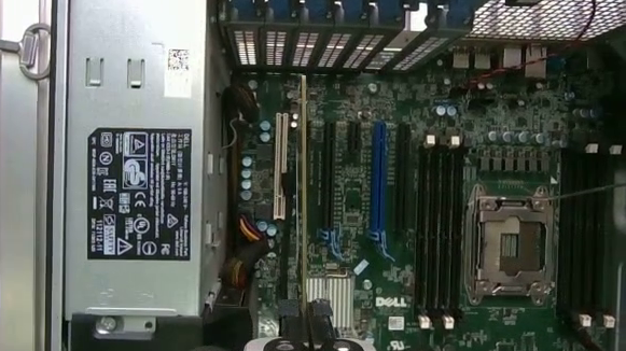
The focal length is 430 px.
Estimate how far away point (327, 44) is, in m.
0.283
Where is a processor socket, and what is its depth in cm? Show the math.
Pixel: (510, 229)
Edges: (508, 197), (508, 295)
Size in the image = 295 - 197 = 98 px
True size: about 8.4 cm
Depth = focal length * true size / size in the image = 430 * 8.4 / 98 = 36.9 cm
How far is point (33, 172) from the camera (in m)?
0.365
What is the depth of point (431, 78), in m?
0.360
